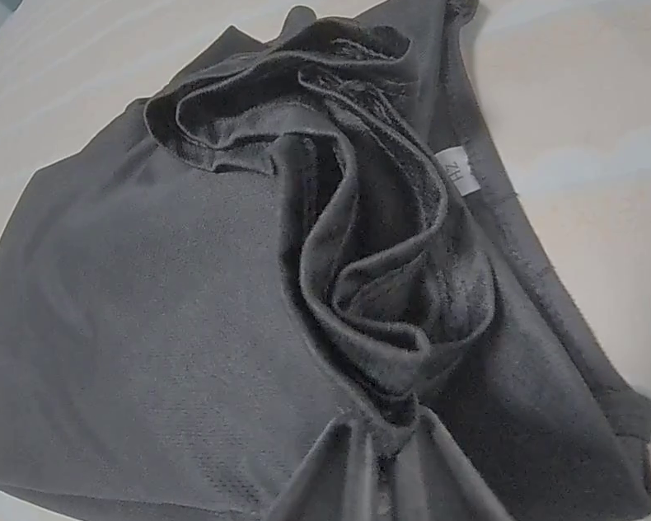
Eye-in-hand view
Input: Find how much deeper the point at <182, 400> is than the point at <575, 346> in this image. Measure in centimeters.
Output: ~3.4 centimeters.
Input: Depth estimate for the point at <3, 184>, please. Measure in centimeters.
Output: ~34.8 centimeters.
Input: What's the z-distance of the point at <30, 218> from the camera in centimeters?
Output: ~24.4 centimeters.
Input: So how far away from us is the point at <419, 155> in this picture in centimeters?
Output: ~11.3 centimeters.
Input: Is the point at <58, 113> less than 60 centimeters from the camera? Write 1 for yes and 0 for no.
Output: 1
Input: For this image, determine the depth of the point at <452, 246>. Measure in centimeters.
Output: ~11.5 centimeters.
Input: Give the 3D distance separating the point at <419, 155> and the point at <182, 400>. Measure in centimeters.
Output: ~10.8 centimeters.
